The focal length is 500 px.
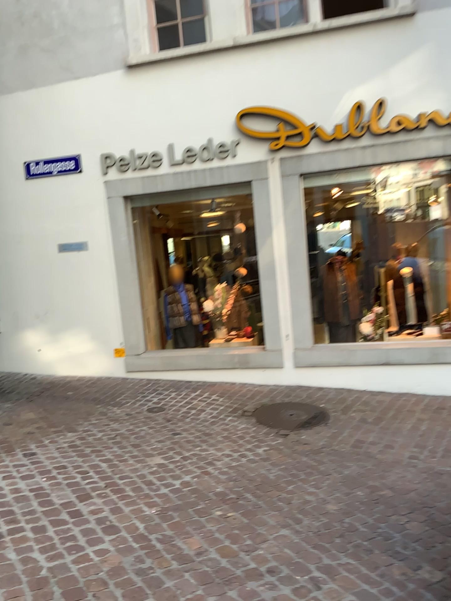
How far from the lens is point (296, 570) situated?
2.33m

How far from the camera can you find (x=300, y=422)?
14.9ft

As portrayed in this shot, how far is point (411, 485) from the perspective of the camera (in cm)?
325

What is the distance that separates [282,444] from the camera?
4.01 m

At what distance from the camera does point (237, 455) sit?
3.74 m

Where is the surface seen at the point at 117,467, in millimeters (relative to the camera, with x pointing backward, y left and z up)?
(-3447, 752, -1163)

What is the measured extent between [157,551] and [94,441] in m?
1.66

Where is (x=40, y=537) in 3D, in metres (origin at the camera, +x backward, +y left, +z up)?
(-2.53, 0.94, -1.21)

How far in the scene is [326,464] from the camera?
11.7 feet

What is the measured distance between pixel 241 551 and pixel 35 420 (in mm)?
2647

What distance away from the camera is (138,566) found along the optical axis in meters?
2.33

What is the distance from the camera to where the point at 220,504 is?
294 centimetres

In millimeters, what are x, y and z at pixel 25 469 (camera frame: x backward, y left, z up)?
(-3352, 1346, -1147)

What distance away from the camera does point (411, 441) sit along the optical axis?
403cm
